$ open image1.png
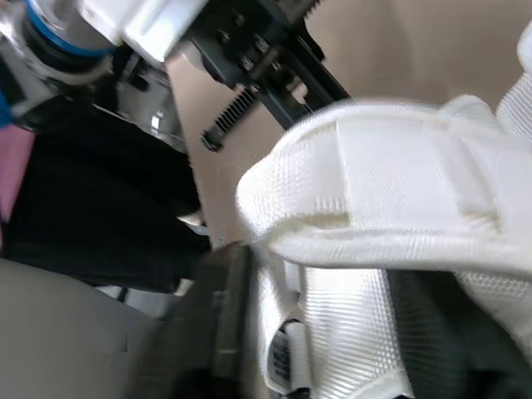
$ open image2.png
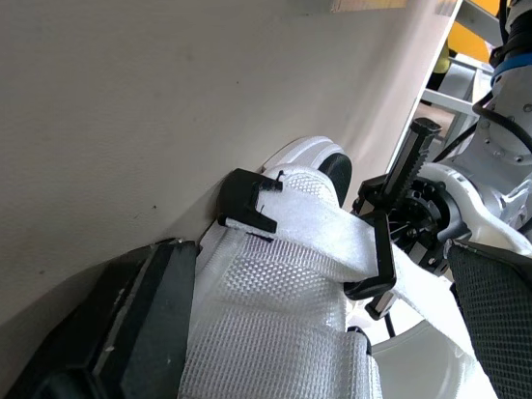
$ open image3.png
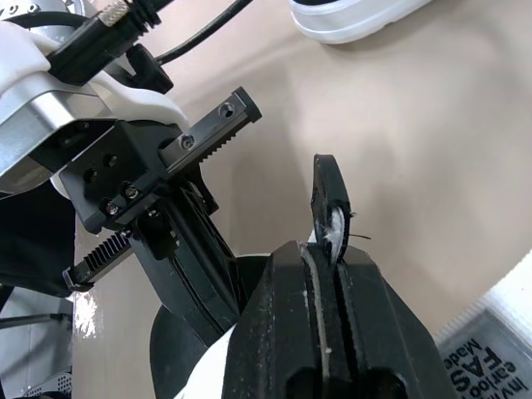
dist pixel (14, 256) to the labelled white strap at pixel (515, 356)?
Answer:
91.9 cm.
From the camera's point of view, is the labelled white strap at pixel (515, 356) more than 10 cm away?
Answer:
Nope.
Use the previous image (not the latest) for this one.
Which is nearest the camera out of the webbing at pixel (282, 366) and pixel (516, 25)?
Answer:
The webbing at pixel (282, 366).
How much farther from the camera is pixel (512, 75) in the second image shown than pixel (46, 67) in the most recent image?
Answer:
12.9 cm.
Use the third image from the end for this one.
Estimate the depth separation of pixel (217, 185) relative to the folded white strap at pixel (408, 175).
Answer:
18.9 cm.
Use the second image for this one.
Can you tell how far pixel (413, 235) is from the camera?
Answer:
19.5 cm.
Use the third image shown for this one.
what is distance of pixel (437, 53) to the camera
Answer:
15.7 cm.
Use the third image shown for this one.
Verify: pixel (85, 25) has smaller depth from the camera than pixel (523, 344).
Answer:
Nope.
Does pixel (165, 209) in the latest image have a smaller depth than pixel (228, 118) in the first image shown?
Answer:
Yep.
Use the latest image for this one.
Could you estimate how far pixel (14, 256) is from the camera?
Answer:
79.0 cm.
